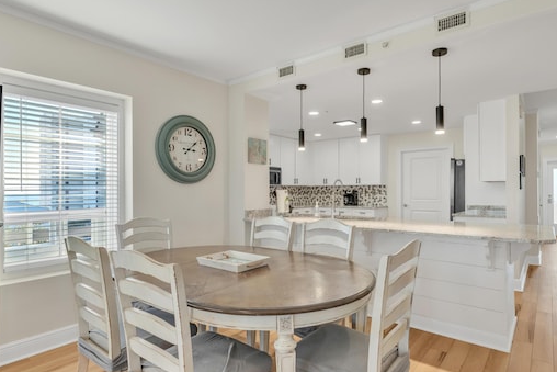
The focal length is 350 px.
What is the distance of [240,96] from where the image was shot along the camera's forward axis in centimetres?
386

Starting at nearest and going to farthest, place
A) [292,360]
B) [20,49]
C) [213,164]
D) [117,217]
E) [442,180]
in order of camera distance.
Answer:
[292,360] → [20,49] → [117,217] → [213,164] → [442,180]

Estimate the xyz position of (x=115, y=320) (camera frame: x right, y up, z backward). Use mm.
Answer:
(-738, -611, -1606)

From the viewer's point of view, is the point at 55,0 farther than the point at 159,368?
Yes

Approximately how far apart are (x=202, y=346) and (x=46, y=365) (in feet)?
5.05

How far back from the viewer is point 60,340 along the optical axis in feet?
8.98

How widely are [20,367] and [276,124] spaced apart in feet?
14.5

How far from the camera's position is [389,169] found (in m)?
6.86

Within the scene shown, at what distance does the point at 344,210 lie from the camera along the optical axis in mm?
6848

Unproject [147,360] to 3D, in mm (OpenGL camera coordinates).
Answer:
(-521, -693, -1411)

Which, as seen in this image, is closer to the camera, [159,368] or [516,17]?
[159,368]

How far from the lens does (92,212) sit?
303 centimetres

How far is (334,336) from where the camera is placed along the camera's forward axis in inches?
68.1

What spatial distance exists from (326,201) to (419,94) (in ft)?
12.8

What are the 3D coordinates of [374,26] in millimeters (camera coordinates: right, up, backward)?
(728, 1207, -2598)

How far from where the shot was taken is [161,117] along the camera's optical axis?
336 cm

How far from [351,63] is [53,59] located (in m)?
2.33

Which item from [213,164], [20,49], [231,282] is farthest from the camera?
[213,164]

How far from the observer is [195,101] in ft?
12.0

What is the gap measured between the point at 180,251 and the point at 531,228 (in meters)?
2.74

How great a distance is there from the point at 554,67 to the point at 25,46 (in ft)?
13.8

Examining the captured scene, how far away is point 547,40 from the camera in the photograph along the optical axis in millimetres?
2390
